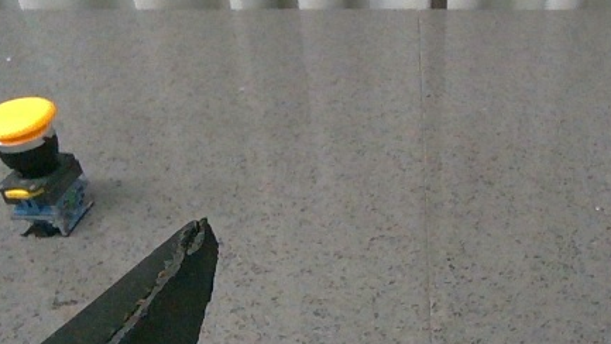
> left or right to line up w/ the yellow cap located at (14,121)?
left
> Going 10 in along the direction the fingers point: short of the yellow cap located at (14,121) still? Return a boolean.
false
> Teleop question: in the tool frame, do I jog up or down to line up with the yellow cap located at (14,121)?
down
